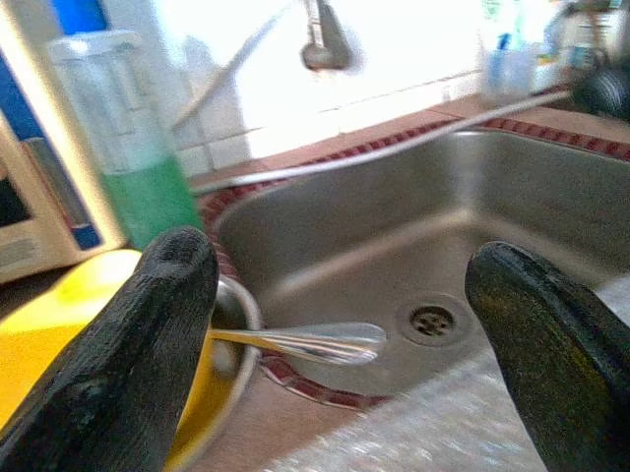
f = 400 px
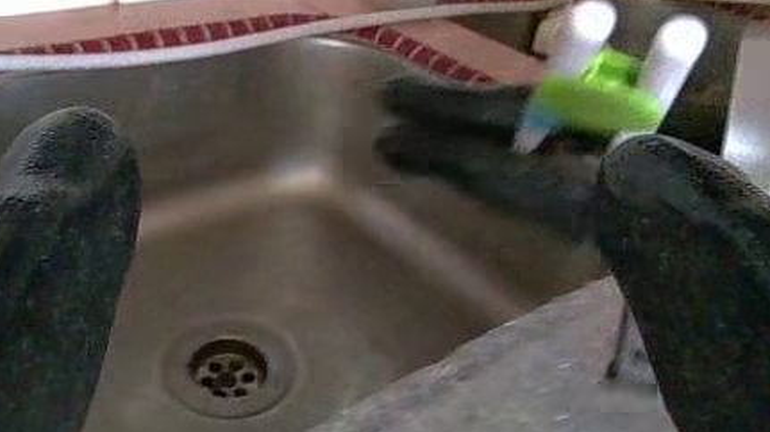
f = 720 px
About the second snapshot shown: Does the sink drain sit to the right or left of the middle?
left
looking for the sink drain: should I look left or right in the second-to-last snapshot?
right
